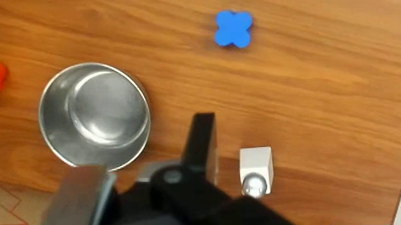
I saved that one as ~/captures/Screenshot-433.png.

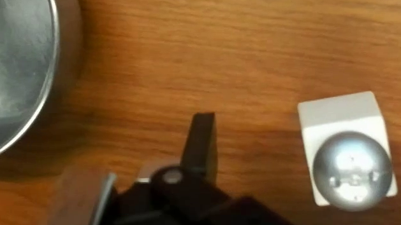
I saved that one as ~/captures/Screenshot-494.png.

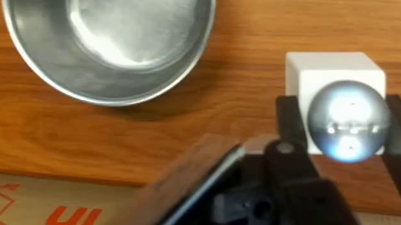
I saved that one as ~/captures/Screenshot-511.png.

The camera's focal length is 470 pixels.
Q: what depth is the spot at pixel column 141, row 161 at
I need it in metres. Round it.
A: 0.32 m.
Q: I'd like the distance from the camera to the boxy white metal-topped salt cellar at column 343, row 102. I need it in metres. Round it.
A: 0.15 m.
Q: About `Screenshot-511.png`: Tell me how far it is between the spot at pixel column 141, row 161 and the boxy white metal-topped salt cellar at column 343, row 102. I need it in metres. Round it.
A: 0.20 m.
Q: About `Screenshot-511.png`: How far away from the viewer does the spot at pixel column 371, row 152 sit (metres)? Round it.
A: 0.15 m.
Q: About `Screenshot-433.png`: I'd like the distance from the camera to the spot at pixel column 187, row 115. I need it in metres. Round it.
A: 0.54 m.
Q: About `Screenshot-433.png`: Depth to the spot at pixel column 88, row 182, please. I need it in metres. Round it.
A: 0.12 m.
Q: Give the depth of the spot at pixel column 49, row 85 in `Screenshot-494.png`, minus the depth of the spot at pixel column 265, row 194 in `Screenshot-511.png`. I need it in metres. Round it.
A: 0.08 m.
